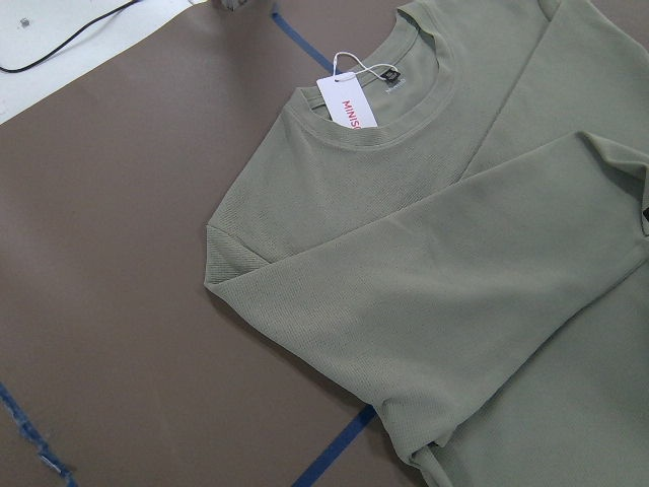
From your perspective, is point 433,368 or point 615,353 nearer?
point 433,368

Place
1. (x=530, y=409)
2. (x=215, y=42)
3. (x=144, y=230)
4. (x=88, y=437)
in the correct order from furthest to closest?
(x=215, y=42), (x=144, y=230), (x=530, y=409), (x=88, y=437)

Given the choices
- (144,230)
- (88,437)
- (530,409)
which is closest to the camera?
(88,437)

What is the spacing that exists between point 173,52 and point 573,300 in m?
0.438

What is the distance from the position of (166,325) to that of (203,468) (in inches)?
4.27

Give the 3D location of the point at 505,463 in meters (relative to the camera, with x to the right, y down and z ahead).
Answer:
(0.135, 0.163, 0.353)

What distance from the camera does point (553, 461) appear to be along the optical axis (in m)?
0.355

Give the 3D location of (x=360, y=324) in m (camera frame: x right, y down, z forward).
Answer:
(0.028, 0.062, 0.377)

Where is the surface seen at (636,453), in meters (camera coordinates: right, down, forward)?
(0.240, 0.160, 0.361)

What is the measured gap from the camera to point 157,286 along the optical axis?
380 mm

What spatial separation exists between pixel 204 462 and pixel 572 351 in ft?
0.991

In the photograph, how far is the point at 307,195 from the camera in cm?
42.1

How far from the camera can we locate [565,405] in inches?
14.61

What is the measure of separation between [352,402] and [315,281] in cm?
9.9

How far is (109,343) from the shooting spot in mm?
360

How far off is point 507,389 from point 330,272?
169 mm

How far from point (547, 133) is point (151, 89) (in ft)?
1.275

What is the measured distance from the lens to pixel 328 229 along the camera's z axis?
0.411 metres

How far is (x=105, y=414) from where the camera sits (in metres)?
0.341

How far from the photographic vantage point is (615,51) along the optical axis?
1.688ft

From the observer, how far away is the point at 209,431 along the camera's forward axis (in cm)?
34.3

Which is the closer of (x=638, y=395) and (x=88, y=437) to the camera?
(x=88, y=437)

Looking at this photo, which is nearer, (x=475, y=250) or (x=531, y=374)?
(x=531, y=374)
